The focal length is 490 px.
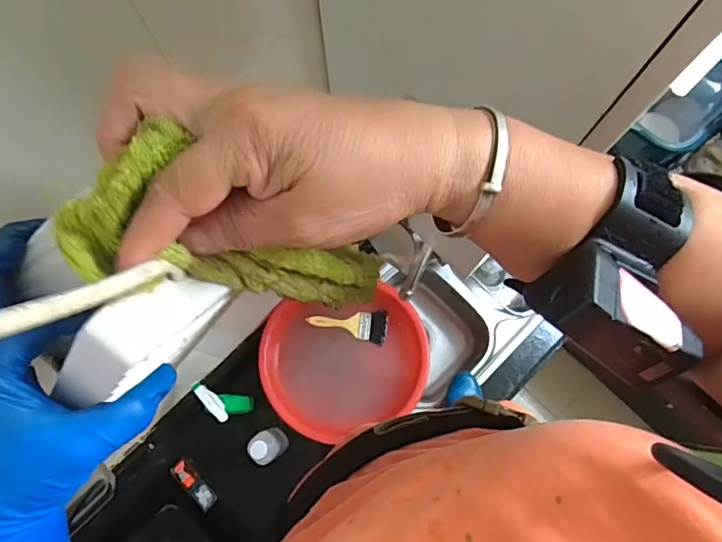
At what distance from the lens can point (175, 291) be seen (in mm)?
202

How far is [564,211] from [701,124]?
4.182ft

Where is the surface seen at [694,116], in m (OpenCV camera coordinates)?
(0.805, -0.372, 1.181)

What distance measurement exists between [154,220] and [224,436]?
108.6cm

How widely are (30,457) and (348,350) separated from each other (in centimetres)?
101.9

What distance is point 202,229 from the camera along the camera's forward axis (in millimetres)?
190

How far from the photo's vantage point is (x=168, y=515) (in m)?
1.12

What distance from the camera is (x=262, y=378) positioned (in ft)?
3.60

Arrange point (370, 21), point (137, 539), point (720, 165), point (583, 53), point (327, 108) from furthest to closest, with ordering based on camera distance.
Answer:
point (720, 165)
point (137, 539)
point (370, 21)
point (583, 53)
point (327, 108)

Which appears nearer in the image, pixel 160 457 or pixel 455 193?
pixel 455 193

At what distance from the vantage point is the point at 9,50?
346 millimetres

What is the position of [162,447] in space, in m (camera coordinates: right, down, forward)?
(-0.458, 0.409, 1.131)

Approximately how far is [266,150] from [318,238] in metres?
0.04

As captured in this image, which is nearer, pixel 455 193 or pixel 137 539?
pixel 455 193

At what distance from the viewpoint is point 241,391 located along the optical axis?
1.15 m

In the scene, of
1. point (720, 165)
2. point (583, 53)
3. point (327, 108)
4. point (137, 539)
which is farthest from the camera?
point (720, 165)

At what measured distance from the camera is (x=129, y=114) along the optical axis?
0.581 ft

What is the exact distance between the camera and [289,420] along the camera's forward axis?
107.0 cm

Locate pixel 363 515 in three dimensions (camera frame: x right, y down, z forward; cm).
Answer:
(0.1, 11.3, 22.6)

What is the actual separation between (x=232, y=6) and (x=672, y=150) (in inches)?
46.90

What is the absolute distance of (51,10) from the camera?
0.36 metres

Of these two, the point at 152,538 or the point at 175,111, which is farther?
the point at 152,538

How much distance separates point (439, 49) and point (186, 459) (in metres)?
1.06
